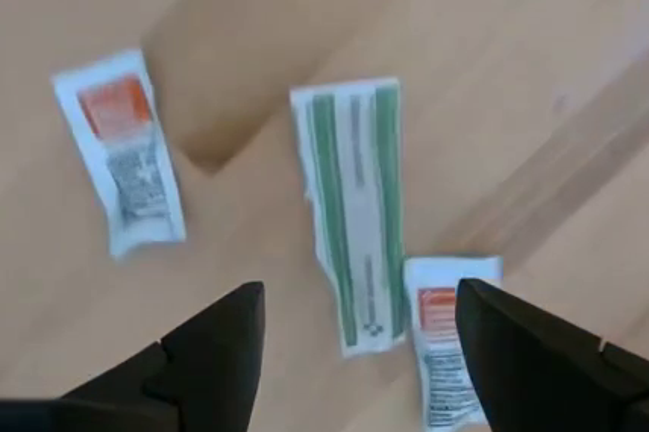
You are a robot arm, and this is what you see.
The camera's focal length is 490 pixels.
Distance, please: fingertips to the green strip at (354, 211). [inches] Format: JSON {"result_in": 2.2}
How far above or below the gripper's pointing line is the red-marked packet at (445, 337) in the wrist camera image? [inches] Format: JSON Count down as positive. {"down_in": 1.7}
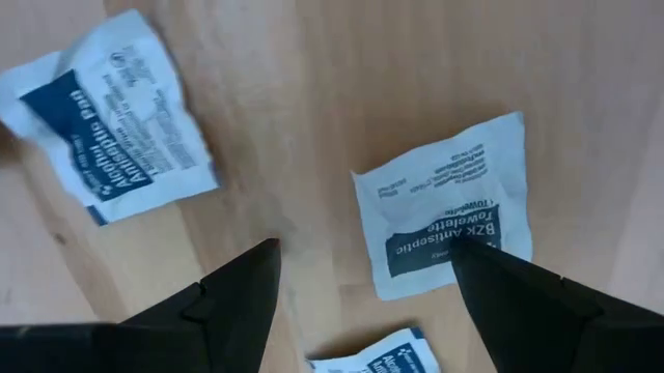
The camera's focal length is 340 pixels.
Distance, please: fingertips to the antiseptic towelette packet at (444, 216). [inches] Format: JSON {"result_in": 1.1}
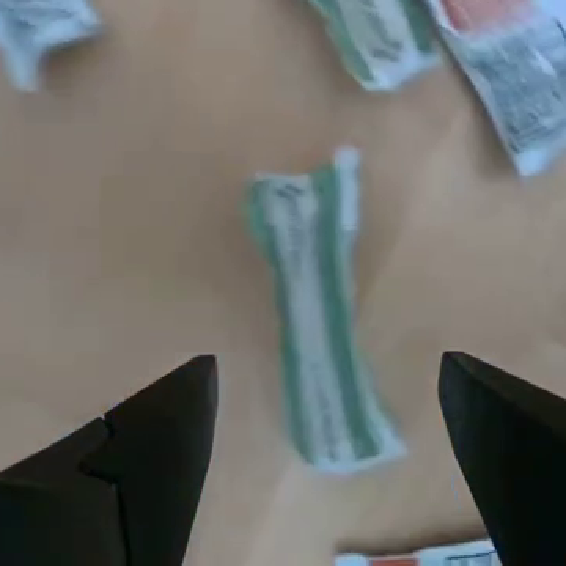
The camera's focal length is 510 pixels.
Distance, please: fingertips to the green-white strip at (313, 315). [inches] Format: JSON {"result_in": 1.2}
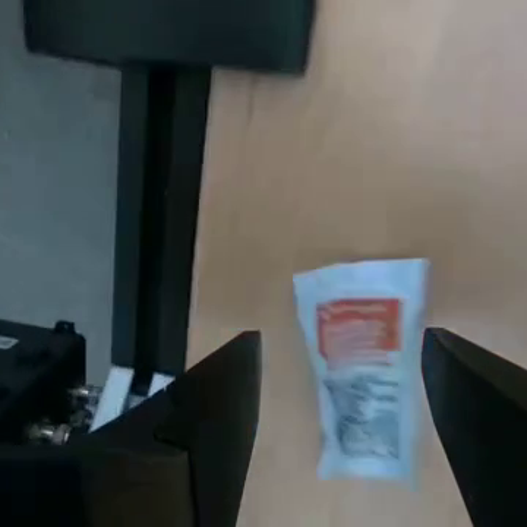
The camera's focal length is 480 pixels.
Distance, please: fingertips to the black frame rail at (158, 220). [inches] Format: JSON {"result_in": 2.0}
